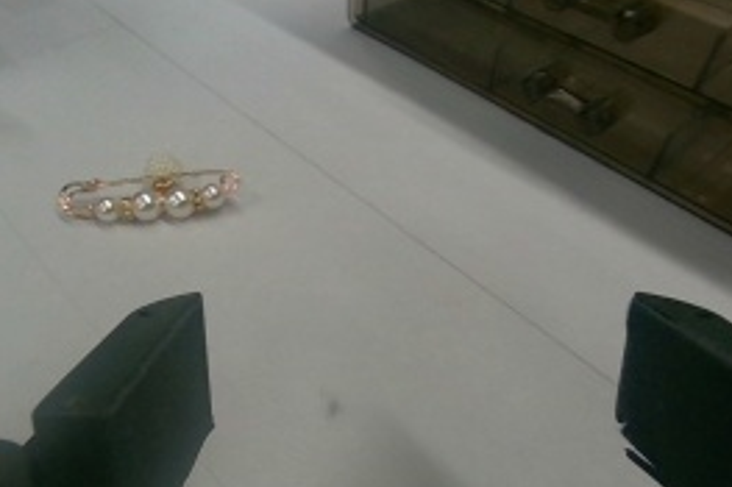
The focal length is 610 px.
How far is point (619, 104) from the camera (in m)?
0.201
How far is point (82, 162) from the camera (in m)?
0.211
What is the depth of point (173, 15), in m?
0.280
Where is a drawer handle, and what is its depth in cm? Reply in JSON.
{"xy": [546, 84], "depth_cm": 21.6}
